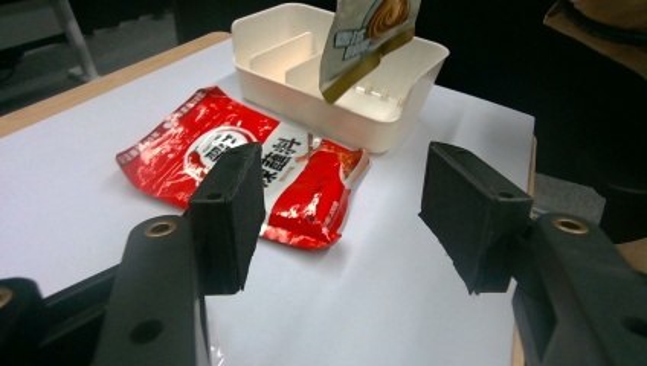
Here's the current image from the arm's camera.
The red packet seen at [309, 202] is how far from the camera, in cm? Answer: 28.2 cm
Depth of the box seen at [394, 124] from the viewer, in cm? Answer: 33.9 cm
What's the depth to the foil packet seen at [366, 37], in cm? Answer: 23.1 cm
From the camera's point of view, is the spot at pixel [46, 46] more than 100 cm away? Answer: Yes
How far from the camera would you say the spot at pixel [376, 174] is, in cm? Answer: 35.5 cm
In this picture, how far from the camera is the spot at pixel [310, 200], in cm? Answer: 28.3 cm
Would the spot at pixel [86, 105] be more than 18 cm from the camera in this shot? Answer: Yes
